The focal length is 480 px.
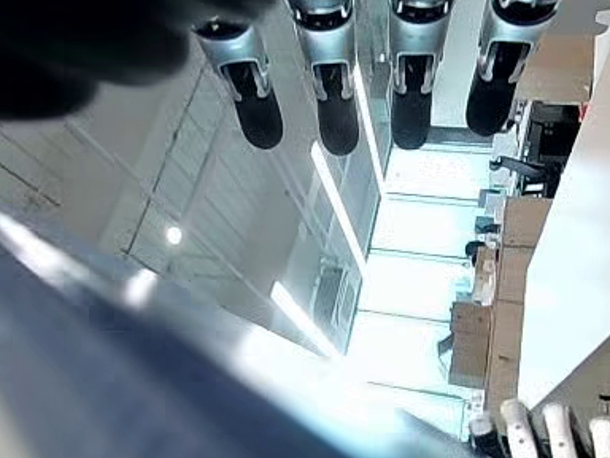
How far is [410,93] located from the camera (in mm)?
134

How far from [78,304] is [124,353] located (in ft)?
0.099

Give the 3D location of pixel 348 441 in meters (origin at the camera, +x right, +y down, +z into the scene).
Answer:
(0.011, 0.053, 0.116)

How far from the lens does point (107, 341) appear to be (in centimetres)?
14.2

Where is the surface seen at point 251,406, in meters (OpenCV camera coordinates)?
(-0.014, 0.046, 0.123)

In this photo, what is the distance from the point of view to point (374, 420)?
0.411 feet

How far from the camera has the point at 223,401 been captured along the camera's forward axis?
123 mm

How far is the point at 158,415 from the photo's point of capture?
0.120m

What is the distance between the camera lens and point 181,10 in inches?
2.61

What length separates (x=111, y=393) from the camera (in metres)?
0.128

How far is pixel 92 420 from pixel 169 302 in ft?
0.152

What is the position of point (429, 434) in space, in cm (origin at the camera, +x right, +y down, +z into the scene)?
(3.5, 5.9, 13.0)

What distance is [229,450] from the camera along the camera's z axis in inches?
4.40

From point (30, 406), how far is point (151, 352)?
0.108 ft

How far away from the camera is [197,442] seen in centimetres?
11.4

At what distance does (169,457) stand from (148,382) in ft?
0.075
